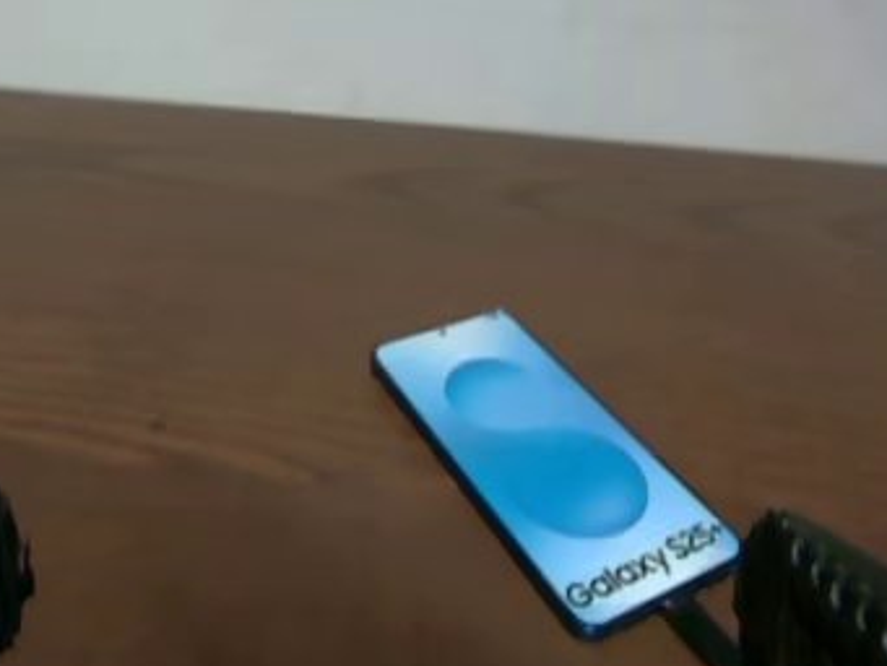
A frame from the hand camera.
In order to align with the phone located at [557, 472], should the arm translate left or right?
It's right for the phone located at [557, 472].

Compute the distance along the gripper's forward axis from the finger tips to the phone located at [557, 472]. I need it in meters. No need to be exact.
Roughly 0.18 m ahead of the tips.

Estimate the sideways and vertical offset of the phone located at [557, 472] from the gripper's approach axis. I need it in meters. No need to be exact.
It's 0.07 m to the right and 0.14 m down in the gripper's frame.

